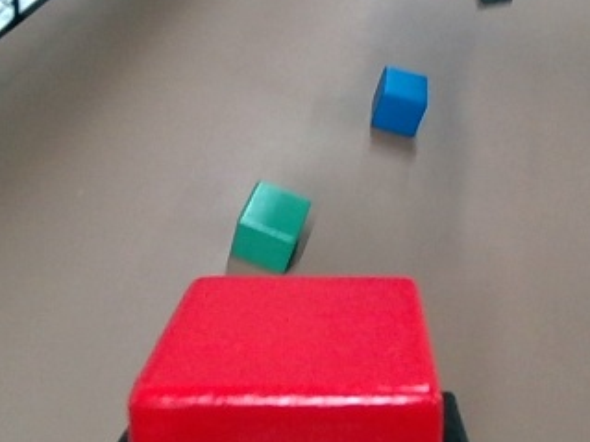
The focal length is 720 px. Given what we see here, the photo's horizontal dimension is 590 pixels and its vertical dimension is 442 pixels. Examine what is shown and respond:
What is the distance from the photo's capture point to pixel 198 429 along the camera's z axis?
119mm

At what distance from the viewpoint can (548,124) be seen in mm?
863

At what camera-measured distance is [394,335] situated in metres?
0.134

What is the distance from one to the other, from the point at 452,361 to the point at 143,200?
1.000 feet

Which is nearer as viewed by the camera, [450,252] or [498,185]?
[450,252]

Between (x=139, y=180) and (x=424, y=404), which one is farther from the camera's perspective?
(x=139, y=180)

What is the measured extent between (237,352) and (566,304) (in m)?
0.616

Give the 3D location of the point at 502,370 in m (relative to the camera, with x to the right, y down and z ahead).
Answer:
(0.178, 0.128, 0.616)

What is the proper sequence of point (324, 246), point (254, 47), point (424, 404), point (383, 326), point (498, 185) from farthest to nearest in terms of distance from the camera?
point (254, 47)
point (498, 185)
point (324, 246)
point (383, 326)
point (424, 404)

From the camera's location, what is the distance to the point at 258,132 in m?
0.742

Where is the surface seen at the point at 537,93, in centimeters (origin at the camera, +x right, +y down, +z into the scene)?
(31.6, -16.6, 90.4)

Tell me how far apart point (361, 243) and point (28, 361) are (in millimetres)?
300

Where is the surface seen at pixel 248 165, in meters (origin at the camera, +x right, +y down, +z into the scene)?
(-0.044, -0.056, 0.708)

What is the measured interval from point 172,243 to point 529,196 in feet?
1.277

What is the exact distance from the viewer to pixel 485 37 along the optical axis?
0.961 m

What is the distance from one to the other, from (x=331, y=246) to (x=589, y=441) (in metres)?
0.272

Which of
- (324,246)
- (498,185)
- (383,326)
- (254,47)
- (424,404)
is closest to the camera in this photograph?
(424,404)

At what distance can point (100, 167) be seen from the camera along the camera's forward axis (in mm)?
666

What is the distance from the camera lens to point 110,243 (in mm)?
616

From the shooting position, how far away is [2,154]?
0.651 metres

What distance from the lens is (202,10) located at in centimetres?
85.7

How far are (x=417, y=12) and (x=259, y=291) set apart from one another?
2.894 ft

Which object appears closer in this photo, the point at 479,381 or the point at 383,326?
the point at 383,326
